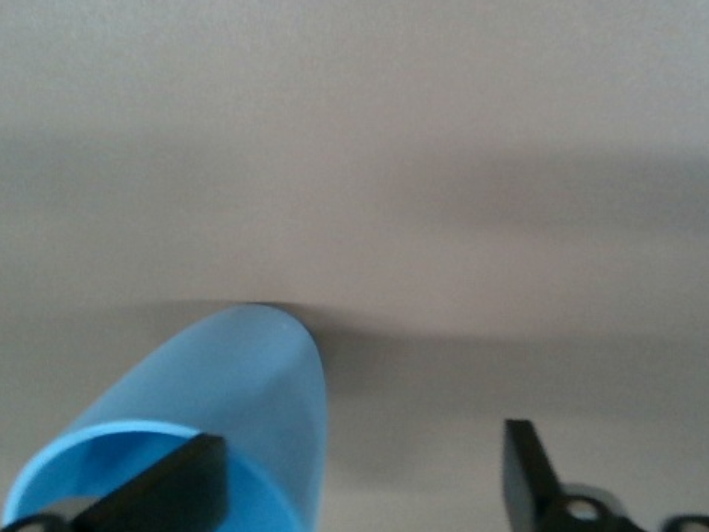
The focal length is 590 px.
What offset, measured in the gripper's frame, separates the fingertips from the cup located at (x=259, y=380)? Answer: Should be 3.3 centimeters to the left, 1.3 centimeters up and 1.3 centimeters forward.
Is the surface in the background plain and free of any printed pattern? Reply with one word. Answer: Yes
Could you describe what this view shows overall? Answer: A smooth blue cup-like object sits at the lower left against a plain, pale grey surface with soft shadows. Black gripper fingers come in from the bottom edge, and the left one reaches into the cup's opening. The rest of the view is empty.
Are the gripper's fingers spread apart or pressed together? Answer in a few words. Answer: Spread apart
